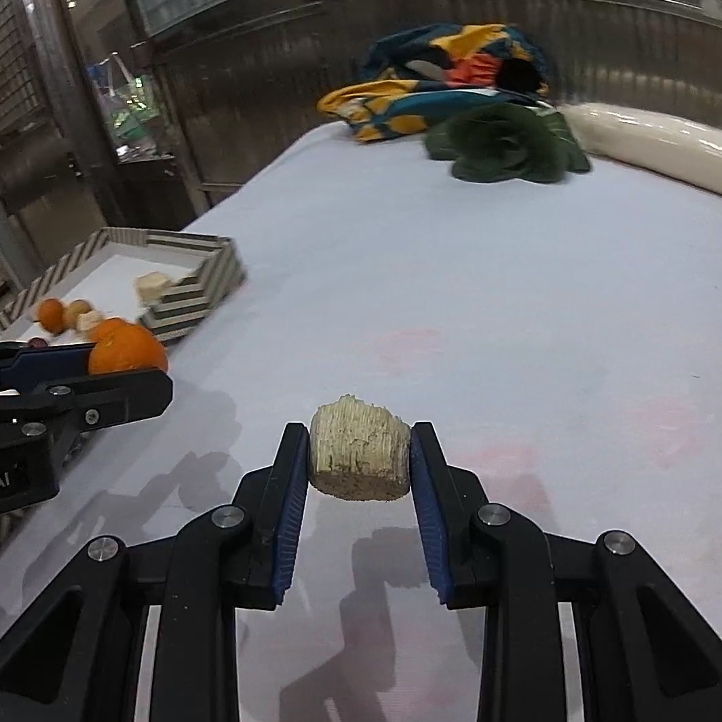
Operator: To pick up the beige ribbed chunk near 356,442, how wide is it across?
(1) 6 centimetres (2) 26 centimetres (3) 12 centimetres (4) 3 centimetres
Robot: (4) 3 centimetres
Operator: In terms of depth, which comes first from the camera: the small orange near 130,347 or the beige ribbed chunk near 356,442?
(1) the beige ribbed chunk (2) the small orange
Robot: (1) the beige ribbed chunk
